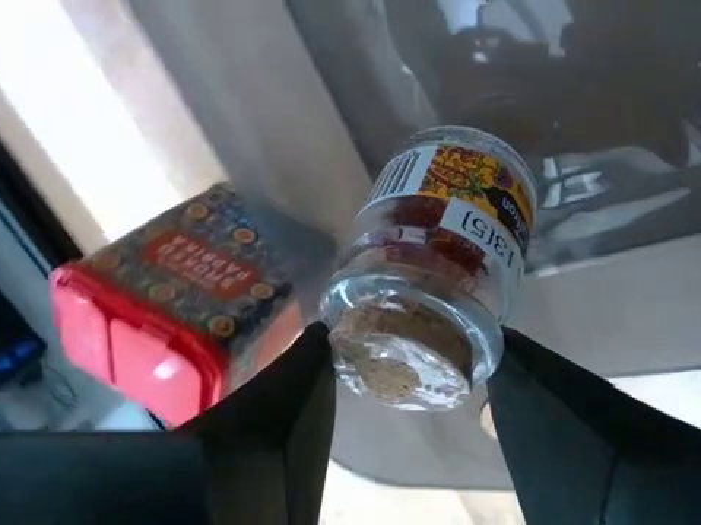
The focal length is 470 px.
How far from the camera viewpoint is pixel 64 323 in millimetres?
159

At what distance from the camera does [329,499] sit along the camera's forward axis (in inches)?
12.06

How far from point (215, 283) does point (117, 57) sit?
11.5 centimetres

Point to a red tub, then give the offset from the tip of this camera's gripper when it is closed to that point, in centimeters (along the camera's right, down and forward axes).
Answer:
(173,302), offset (-6.7, -0.8, 3.8)

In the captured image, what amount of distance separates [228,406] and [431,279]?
0.043 meters

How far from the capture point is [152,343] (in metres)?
0.141

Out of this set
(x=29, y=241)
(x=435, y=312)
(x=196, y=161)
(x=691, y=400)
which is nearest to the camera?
(x=435, y=312)

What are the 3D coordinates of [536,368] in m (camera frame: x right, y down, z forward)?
(0.032, 0.018, 0.081)

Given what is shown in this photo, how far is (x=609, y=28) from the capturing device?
0.124 m

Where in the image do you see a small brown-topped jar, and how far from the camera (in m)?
(430, 277), 0.090 m

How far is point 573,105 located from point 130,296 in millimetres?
144

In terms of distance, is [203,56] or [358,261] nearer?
[358,261]

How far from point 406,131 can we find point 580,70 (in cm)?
5.6

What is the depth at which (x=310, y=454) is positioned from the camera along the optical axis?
7.2 centimetres

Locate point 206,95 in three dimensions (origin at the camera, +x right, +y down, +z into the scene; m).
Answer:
(-0.058, -0.067, 0.191)

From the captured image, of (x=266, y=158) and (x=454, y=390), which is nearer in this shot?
(x=454, y=390)

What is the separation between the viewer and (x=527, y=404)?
79 mm

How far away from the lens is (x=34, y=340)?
264.1 centimetres

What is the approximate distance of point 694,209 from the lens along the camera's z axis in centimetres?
13.6
